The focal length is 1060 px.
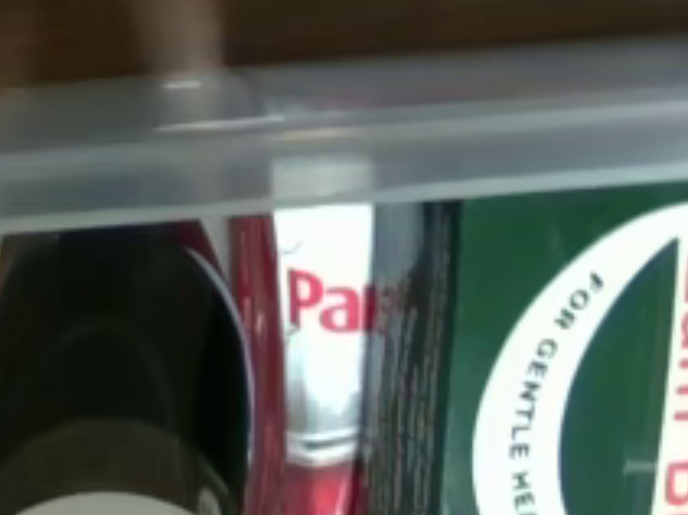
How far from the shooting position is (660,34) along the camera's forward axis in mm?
195

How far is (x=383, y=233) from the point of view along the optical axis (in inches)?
6.02

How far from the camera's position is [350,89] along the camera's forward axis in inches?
7.16

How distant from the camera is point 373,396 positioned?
162 mm

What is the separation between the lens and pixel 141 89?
17.2 cm

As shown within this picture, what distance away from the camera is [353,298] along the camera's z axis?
0.16 meters

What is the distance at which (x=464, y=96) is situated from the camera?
7.16 inches

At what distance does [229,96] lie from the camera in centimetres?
17.8
